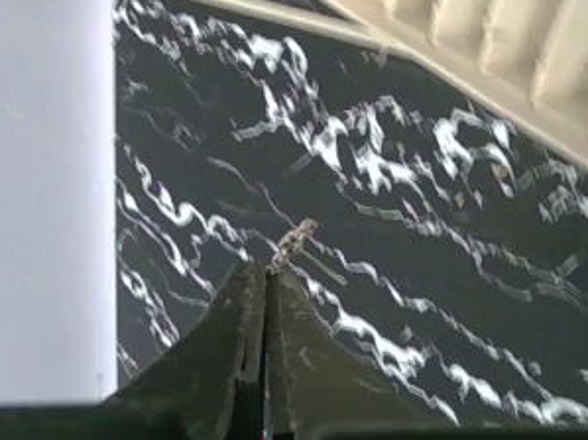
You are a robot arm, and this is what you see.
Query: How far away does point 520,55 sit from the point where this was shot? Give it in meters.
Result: 0.230m
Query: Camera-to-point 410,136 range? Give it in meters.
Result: 0.365m
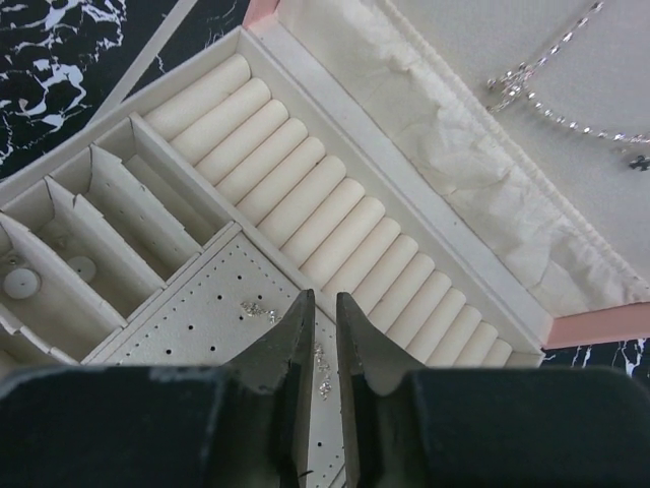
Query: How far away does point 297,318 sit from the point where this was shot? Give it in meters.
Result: 0.113m
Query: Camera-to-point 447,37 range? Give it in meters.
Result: 0.158m
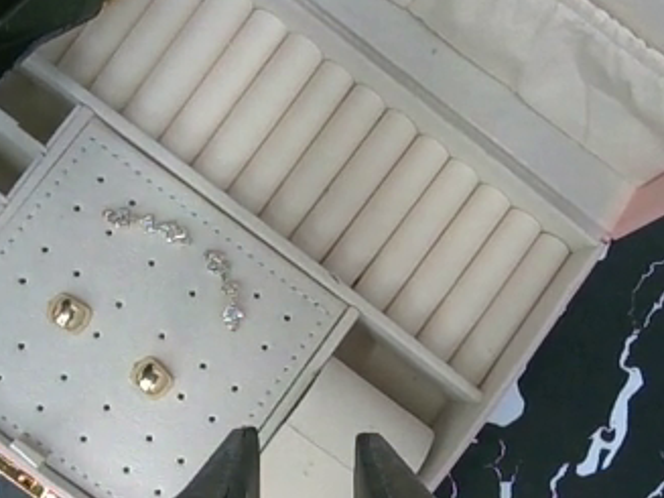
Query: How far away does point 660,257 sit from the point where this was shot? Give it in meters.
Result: 0.353m
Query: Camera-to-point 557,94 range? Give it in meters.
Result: 0.253m
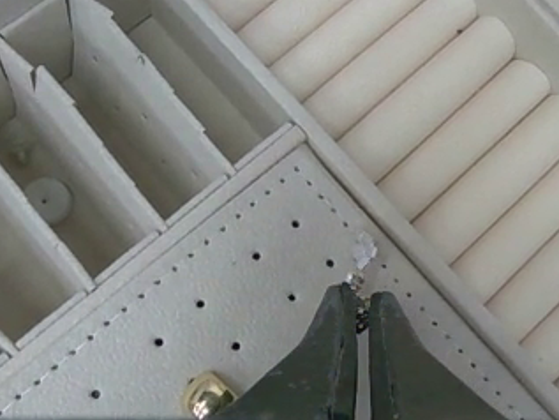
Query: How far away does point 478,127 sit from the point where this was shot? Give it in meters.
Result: 0.177m
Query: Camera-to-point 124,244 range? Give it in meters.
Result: 0.188m
